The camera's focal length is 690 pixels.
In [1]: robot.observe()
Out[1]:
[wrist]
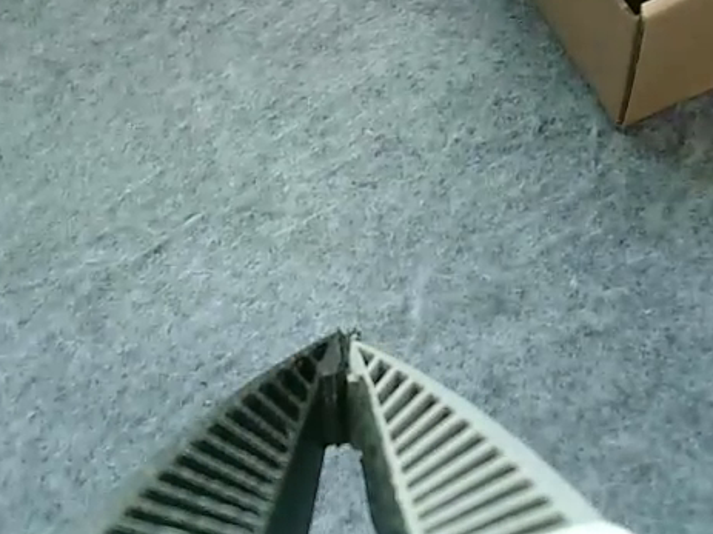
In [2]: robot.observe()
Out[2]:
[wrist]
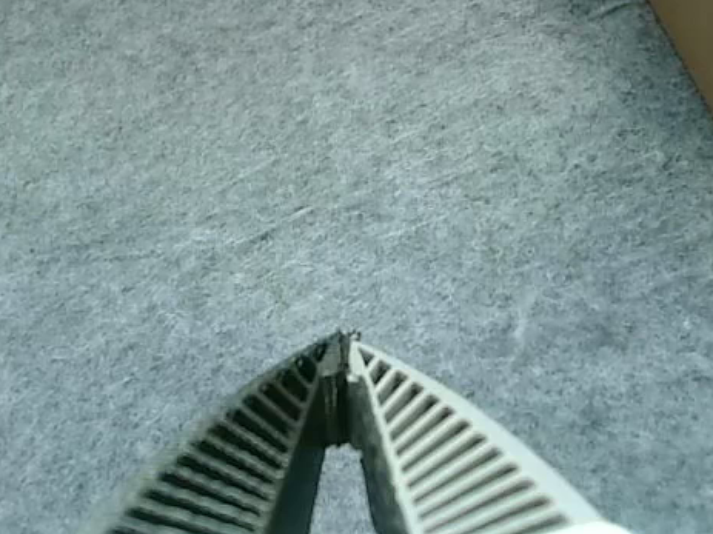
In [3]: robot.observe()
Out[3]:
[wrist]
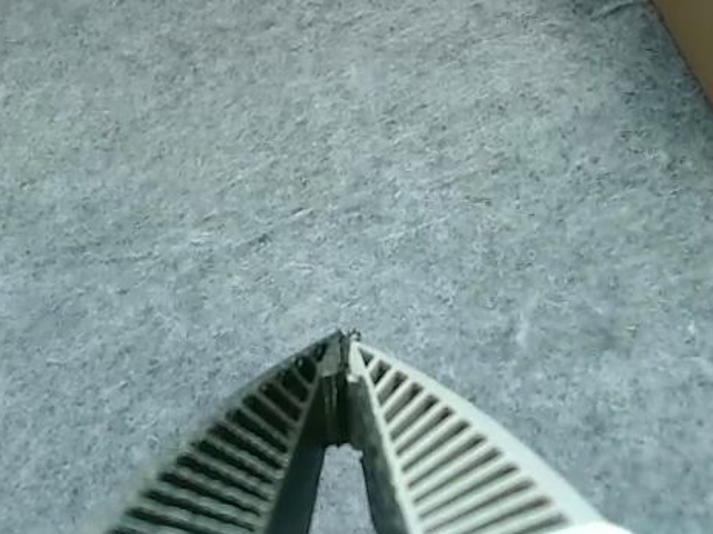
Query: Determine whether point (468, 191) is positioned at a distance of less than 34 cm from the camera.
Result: Yes.
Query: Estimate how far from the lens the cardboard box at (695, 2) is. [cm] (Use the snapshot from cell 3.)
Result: The cardboard box at (695, 2) appears at a camera distance of 19.2 cm.
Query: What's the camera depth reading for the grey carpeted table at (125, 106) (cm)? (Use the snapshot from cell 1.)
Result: The grey carpeted table at (125, 106) appears at a camera distance of 25.6 cm.
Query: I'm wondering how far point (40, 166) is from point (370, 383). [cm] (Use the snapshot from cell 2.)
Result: The Euclidean distance from point (370, 383) to point (40, 166) measures 20.8 cm.
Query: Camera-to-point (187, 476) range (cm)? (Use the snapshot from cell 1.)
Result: Looking through the camera, point (187, 476) is about 9.4 cm away.
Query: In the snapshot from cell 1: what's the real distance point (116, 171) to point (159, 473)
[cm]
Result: The distance from point (116, 171) to point (159, 473) is 17.4 cm.
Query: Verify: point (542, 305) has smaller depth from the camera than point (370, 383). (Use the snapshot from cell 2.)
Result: No.
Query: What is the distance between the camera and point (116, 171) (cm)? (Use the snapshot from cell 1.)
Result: The range from the camera to point (116, 171) is 24.7 cm.
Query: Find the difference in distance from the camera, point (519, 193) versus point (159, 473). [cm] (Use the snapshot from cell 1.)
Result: Point (519, 193) is more remote from the camera than point (159, 473) by 11.1 cm.
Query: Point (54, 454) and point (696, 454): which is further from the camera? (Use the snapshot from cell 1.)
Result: Depth comparison of point (54, 454) and point (696, 454): the farther is point (54, 454).
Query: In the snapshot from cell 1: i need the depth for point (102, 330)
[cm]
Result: The distance between the lens and point (102, 330) is 22.6 cm.
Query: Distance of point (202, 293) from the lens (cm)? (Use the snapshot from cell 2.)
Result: The z-distance from the camera to point (202, 293) is 23.2 cm.
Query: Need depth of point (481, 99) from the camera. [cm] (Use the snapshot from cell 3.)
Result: The camera is separated from point (481, 99) by 23.0 cm.
